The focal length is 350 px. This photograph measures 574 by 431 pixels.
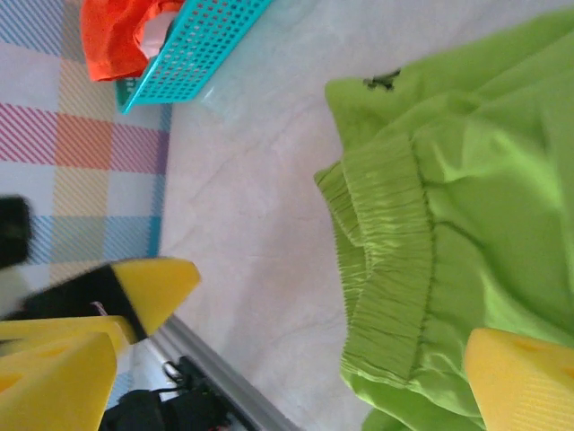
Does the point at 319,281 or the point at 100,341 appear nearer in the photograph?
the point at 100,341

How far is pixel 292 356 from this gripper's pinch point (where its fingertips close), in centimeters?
32.7

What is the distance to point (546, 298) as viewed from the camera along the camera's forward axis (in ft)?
0.607

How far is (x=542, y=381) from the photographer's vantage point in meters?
0.067

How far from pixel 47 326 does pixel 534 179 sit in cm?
23.8

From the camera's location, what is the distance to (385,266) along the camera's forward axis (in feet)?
0.827

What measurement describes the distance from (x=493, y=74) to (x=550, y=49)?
0.103ft

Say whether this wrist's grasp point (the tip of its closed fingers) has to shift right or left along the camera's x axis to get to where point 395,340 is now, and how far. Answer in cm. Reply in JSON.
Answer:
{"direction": "right", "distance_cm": 7.4}

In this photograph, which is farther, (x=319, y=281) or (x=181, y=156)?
(x=181, y=156)

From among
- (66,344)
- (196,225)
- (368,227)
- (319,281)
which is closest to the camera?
(66,344)

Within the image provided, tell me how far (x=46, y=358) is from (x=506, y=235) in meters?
0.220

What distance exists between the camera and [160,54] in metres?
0.413

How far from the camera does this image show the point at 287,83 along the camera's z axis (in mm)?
405

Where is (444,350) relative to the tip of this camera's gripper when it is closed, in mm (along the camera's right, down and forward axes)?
(98, 47, 122)

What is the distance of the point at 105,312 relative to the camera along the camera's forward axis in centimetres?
25.1

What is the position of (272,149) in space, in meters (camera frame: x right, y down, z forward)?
(-0.013, -0.081, 0.424)

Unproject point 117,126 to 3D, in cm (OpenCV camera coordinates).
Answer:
(-30.2, -16.6, 64.2)

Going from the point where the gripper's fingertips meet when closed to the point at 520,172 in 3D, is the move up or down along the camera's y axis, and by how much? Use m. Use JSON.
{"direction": "up", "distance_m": 0.059}

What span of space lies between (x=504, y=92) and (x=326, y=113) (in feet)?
0.571

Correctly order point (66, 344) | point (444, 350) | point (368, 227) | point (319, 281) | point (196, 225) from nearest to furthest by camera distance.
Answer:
point (66, 344) → point (444, 350) → point (368, 227) → point (319, 281) → point (196, 225)

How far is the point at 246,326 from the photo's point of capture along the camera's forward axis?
0.459 metres

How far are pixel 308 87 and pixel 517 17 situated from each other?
193mm

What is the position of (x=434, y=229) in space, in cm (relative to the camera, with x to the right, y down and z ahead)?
(10.0, 0.8, 23.1)

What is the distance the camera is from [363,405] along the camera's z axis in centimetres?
32.6

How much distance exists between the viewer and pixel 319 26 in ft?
1.210

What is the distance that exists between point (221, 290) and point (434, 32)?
1.301 feet

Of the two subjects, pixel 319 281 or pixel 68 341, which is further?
pixel 319 281
